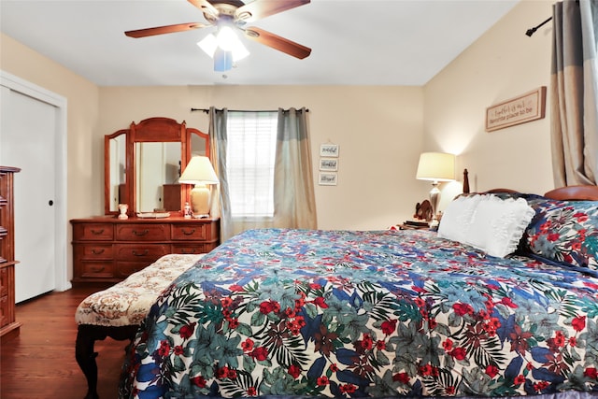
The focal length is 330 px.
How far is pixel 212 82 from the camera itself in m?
3.98

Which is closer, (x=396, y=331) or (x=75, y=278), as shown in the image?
(x=396, y=331)

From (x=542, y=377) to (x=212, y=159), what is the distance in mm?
3654

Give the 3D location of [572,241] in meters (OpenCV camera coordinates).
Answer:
(1.11, 0.17, 1.33)

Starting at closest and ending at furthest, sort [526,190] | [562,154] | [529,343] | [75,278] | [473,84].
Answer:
[529,343], [562,154], [526,190], [473,84], [75,278]

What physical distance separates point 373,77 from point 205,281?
133 inches

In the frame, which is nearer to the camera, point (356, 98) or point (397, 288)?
point (397, 288)

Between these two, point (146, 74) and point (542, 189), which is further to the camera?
point (146, 74)

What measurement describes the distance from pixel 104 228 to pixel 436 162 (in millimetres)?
3585

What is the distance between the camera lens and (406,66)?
11.4ft

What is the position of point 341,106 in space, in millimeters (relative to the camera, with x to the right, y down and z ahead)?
(533, -1159, 4098)

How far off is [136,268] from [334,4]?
3237mm

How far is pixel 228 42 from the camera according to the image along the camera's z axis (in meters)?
2.22

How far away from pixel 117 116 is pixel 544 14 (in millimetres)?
4348

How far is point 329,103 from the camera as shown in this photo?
13.4 ft

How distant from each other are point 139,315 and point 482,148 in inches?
112

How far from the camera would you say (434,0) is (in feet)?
7.60

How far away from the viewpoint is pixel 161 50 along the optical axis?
10.2 ft

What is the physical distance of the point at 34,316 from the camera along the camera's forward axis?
2738 millimetres

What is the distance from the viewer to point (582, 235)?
1301mm

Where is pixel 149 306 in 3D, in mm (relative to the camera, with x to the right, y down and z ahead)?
(-700, 497, 1527)

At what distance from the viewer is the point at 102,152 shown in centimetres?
409

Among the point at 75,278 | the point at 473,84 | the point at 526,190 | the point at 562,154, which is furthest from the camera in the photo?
the point at 75,278
